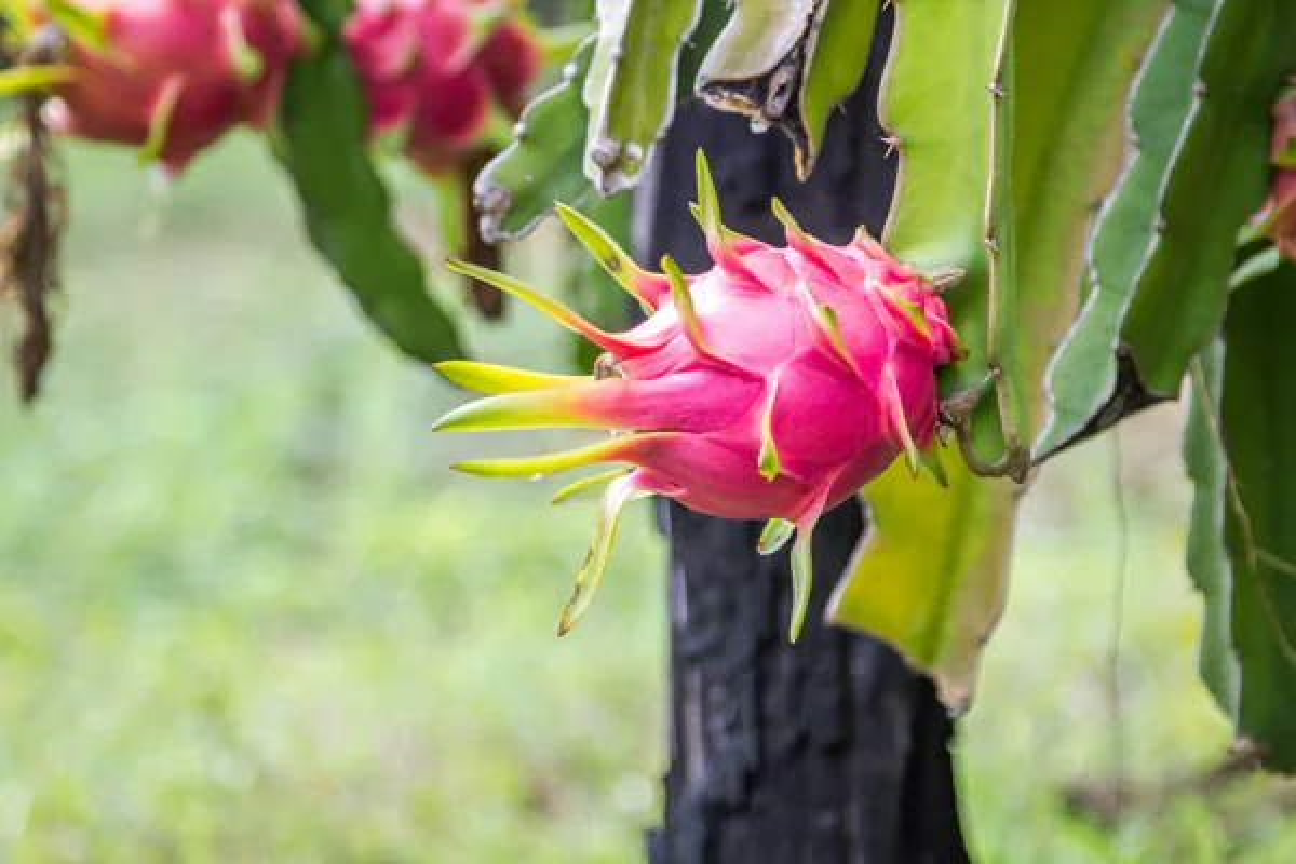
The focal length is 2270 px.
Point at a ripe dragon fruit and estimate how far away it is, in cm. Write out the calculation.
Position in the image: (731, 383)
Edges: (441, 430), (960, 348)
Span in pixels = sqrt((960 - 441)**2 + (430 - 348)**2) = 525 px
True span ~ 15.5 cm
Depth = focal length * true span / span in pixels = 2270 * 15.5 / 525 = 67.0 cm
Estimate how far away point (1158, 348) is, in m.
0.79
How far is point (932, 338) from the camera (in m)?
0.70
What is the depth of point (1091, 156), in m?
0.83
